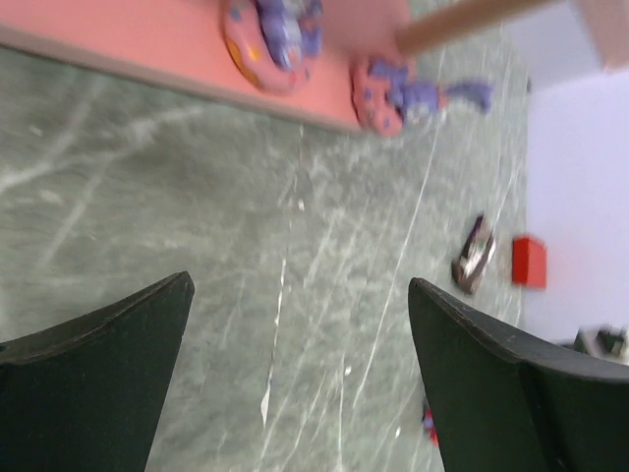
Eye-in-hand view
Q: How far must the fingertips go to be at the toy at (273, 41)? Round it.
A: Approx. 0.13 meters.
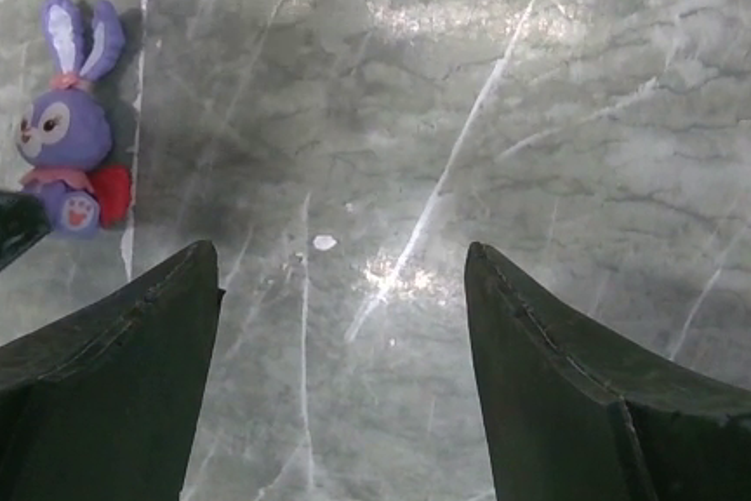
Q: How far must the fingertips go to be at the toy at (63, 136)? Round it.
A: Approx. 0.14 meters.
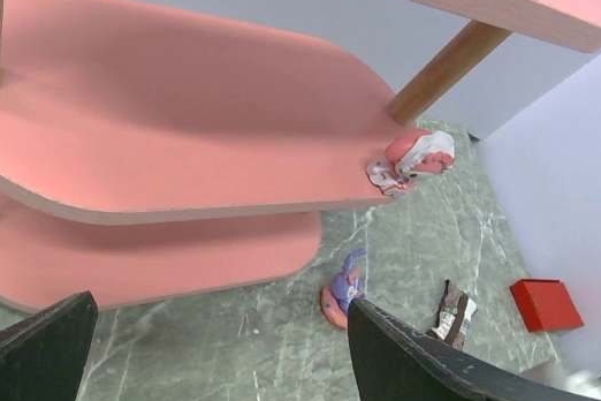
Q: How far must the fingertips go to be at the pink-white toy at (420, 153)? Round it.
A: Approx. 0.24 meters.
